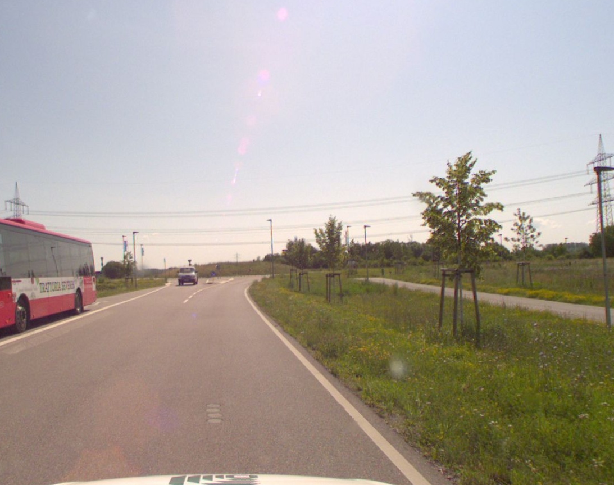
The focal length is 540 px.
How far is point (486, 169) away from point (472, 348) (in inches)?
234

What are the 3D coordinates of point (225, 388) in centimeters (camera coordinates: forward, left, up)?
(675, 106, -183)

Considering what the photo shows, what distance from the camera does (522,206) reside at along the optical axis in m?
38.1

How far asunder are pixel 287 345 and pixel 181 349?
2.06m

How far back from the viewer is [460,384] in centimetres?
674

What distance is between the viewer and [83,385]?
679 cm

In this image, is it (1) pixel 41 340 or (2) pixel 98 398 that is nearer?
(2) pixel 98 398

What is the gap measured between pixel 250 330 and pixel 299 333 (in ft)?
4.15

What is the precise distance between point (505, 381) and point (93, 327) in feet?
35.9

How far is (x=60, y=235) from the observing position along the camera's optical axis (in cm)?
1760

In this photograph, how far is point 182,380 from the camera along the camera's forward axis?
718cm

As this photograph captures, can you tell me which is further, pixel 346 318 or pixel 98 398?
pixel 346 318

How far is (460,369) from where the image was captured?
24.9 ft

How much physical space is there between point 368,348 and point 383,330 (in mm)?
3036

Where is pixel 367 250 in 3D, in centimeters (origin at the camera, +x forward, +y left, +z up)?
(5011, -490, -76)

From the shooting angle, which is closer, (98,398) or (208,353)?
(98,398)

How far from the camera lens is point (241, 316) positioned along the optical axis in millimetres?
17877

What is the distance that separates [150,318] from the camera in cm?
1644

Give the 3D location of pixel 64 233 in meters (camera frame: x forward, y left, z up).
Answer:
(18.17, 8.67, 0.34)

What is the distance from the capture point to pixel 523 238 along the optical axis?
38.1 m

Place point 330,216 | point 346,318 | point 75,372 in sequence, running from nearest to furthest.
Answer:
1. point 75,372
2. point 346,318
3. point 330,216

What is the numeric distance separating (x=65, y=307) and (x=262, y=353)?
1072cm

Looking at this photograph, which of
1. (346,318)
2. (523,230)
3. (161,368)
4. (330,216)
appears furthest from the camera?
(523,230)
